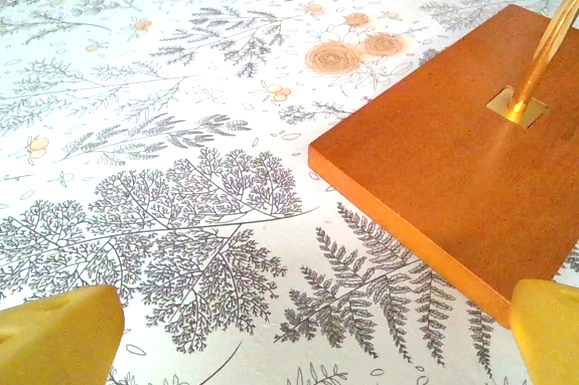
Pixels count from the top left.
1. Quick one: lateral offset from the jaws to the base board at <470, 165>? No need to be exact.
8 cm right
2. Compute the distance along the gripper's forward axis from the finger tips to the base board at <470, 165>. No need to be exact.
10 cm
